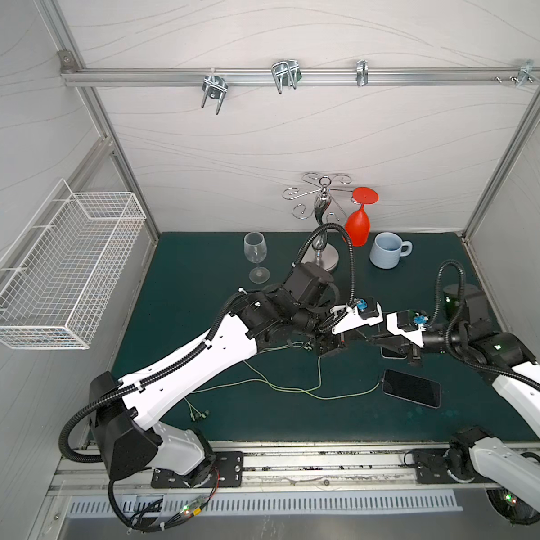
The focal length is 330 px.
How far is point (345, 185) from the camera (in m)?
0.978
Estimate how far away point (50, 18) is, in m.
0.727
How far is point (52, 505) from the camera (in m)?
0.713
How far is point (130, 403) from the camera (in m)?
0.408
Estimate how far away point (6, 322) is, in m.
0.595
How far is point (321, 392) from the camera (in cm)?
86.4
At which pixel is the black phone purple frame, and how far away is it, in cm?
(392, 384), 88.2 cm
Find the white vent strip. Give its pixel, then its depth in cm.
(76, 503), 71.3 cm
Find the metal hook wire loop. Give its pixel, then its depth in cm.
(284, 74), 78.8 cm
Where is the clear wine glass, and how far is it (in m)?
(254, 244), 0.990 m
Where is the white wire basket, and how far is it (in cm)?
(55, 286), 69.7 cm
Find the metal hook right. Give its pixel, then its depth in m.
(526, 71), 0.780 m
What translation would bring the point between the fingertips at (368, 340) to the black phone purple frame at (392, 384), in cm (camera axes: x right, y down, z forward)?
10.4, 16.2, 19.6
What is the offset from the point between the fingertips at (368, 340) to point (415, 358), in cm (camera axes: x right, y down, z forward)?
7.1, 1.5, -7.5
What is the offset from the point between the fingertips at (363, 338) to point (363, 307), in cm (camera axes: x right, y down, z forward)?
-2.1, -7.9, -11.3
